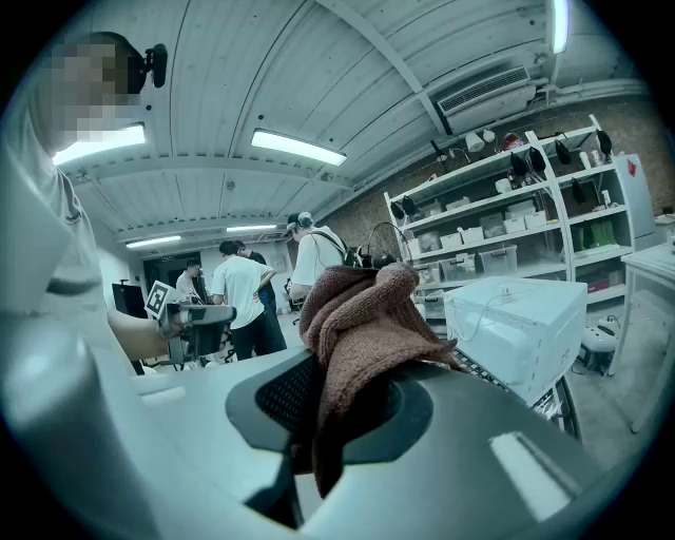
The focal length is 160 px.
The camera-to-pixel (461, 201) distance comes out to 1.5 metres.
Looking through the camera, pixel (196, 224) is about 2.6 metres away.
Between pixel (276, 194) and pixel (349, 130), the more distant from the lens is pixel (276, 194).
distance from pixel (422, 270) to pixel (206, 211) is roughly 3.8 metres
